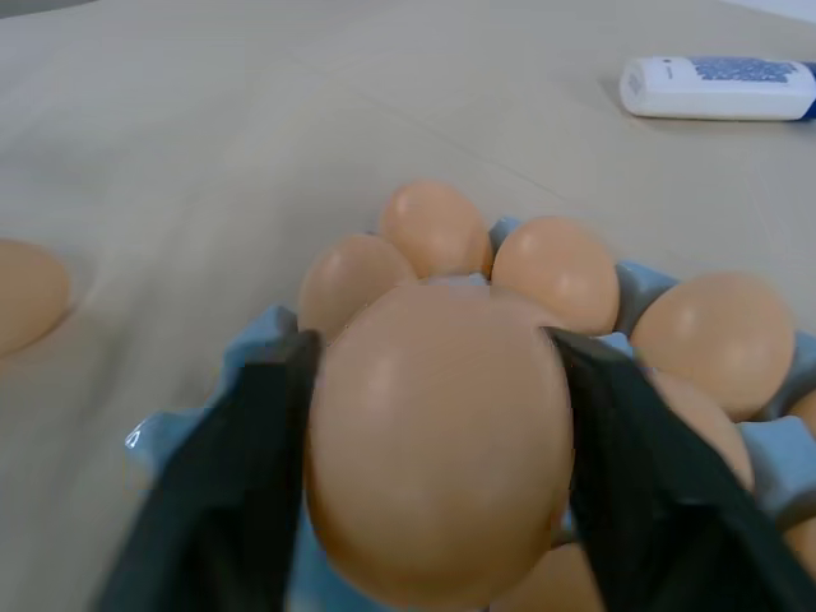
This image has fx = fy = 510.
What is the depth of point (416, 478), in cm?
6.8
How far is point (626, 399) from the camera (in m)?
0.070
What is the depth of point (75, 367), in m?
0.192
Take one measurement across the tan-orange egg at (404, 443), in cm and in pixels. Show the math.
Actual span ≈ 3.9 cm
Endpoints: (310, 437), (570, 455)
Span in pixels = √((570 − 310)² + (455 − 437)²) = 261 px
